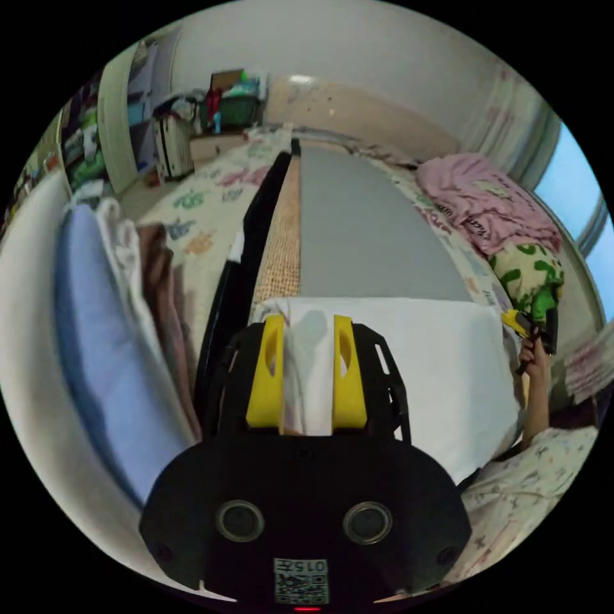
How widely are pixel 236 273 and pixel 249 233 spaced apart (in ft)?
0.319

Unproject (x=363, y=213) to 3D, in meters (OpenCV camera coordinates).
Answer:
(0.144, -0.262, 0.421)

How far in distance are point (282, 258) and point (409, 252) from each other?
29.5cm

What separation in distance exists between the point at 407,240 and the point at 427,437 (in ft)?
1.399

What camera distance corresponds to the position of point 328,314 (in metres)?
0.244

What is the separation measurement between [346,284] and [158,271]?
26.0 cm

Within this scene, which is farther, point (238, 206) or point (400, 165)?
point (400, 165)

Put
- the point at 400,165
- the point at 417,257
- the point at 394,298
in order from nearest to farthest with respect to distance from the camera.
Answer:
1. the point at 394,298
2. the point at 417,257
3. the point at 400,165

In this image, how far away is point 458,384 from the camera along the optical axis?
234 mm

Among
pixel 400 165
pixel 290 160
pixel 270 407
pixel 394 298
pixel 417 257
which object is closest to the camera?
pixel 270 407

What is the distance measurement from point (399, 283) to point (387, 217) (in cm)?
26.1

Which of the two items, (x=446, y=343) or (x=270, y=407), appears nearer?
(x=270, y=407)

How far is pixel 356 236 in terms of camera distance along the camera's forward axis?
14.03 inches

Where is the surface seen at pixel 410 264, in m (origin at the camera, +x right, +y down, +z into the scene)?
(0.222, -0.107, 0.350)

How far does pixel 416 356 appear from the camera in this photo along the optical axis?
0.807ft

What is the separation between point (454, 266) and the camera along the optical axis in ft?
1.333

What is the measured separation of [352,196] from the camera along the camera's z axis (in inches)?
18.72

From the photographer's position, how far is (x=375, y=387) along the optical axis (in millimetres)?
73

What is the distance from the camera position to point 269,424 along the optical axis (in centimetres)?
6.0

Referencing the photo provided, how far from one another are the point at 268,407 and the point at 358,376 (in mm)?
42

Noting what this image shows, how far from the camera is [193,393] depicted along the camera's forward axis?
0.182 m

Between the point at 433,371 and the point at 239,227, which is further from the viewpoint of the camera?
the point at 239,227

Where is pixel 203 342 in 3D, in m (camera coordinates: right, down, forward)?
(-0.138, 0.038, 0.209)
